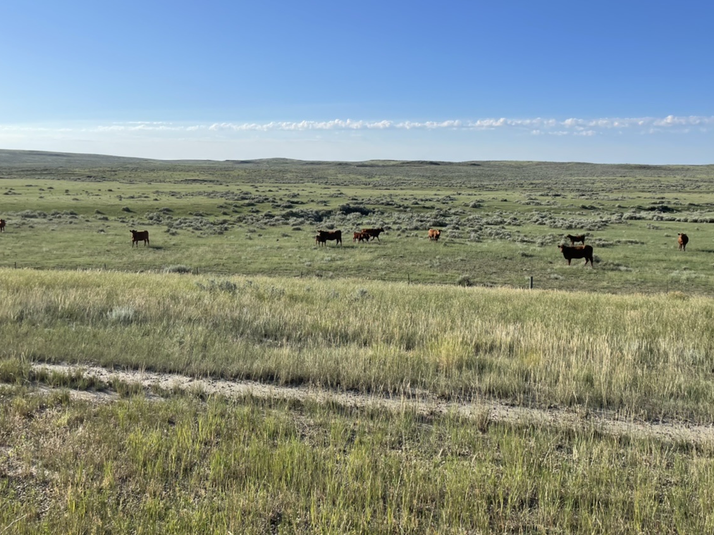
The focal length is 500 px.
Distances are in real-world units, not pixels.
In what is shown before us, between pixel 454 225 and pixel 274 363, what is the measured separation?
38.8 m

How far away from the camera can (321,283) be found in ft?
61.5

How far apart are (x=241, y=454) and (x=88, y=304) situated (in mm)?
7953

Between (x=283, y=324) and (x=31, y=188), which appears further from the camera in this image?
(x=31, y=188)

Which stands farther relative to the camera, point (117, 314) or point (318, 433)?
point (117, 314)

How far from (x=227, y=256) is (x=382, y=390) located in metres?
25.1

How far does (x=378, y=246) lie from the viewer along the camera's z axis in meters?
34.6

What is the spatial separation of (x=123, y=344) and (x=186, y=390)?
243cm

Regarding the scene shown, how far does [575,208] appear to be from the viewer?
204 ft

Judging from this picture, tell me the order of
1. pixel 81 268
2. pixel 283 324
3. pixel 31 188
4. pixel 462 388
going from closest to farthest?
pixel 462 388
pixel 283 324
pixel 81 268
pixel 31 188

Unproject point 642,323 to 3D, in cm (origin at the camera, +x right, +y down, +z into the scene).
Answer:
(640, 126, 1110)

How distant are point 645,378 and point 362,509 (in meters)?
5.17

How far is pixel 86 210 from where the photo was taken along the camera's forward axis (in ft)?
170

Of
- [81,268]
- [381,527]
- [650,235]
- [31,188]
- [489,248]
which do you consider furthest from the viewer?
[31,188]

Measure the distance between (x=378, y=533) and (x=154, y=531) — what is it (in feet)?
5.25

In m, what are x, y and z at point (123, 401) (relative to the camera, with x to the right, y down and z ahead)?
(-2.74, 1.57, 5.89)

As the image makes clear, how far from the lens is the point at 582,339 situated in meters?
9.13

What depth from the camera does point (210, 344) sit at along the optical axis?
863 cm

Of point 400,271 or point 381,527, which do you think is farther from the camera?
point 400,271

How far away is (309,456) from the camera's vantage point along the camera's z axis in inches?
181

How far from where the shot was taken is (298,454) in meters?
4.63

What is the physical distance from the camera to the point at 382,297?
1449 cm

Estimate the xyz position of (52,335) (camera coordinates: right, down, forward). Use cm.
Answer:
(-530, 119, 873)
